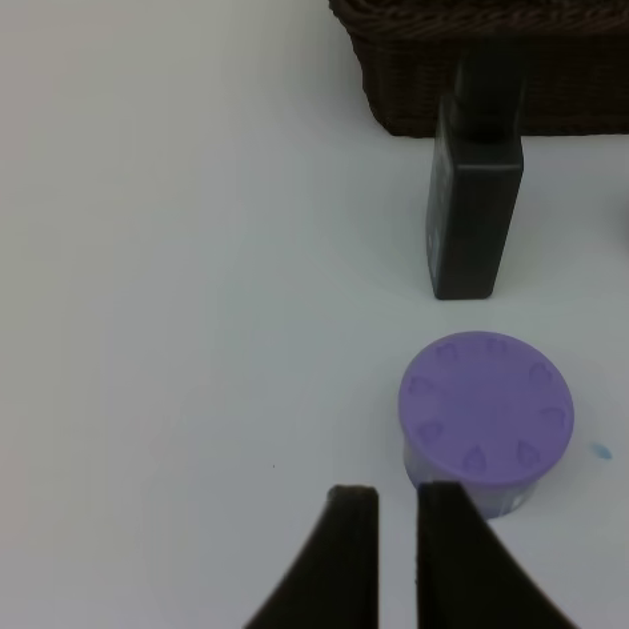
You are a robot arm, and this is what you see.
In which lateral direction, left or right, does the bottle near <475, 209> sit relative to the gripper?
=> Right.
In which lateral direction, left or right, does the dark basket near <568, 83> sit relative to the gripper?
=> Right.
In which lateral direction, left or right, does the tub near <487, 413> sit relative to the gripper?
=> Right.
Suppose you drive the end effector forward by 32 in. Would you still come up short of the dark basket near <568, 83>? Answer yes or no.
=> No.
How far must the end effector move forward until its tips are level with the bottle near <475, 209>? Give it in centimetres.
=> 27.4 cm.
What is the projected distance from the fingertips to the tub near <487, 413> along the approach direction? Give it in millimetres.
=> 202 mm.
